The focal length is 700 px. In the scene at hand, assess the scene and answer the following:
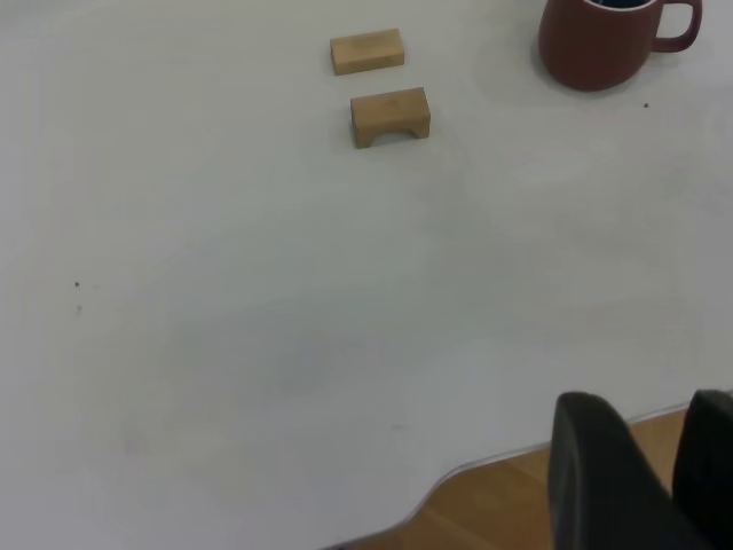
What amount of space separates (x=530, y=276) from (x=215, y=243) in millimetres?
242

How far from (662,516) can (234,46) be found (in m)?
0.620

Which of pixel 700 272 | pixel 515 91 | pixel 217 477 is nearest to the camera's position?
pixel 217 477

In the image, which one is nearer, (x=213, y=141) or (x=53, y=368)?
(x=53, y=368)

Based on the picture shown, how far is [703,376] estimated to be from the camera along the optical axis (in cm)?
49.1

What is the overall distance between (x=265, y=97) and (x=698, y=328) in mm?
391

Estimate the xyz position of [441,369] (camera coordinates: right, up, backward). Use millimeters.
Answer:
(48, -61, -496)

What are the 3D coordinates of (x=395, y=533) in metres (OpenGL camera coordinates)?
(0.014, -0.159, -0.449)

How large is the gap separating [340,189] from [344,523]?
25.6 centimetres

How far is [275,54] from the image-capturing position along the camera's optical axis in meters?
0.629

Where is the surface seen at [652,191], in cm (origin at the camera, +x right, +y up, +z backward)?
(21.9, 7.2, -55.8)

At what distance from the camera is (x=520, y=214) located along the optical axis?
1.808 feet

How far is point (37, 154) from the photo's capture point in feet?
1.915

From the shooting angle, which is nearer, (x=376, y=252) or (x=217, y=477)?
(x=217, y=477)

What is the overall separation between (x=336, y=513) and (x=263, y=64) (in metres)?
0.389

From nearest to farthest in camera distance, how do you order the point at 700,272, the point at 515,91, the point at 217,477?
the point at 217,477 → the point at 700,272 → the point at 515,91

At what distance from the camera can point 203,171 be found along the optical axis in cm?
57.4

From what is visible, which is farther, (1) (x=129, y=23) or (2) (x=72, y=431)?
(1) (x=129, y=23)

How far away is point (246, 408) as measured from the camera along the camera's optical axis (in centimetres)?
48.5

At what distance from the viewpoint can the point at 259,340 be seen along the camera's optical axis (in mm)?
507

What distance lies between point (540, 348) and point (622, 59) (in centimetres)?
24.8

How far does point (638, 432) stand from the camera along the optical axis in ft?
1.559

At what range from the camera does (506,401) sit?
48.5 cm
